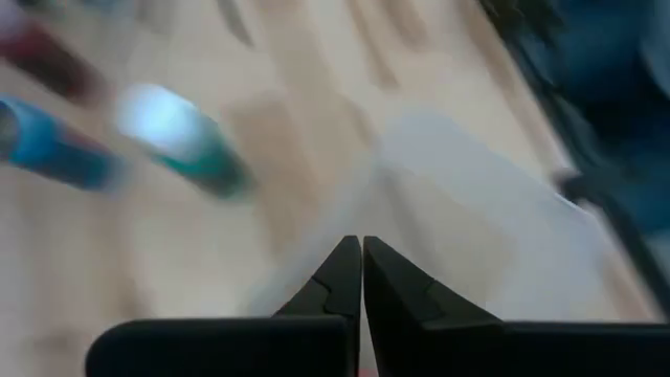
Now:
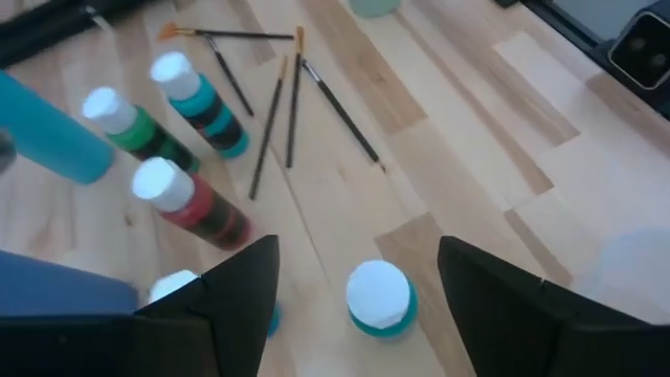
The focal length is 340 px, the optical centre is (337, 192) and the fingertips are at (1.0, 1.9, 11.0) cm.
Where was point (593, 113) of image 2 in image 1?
[451, 31]
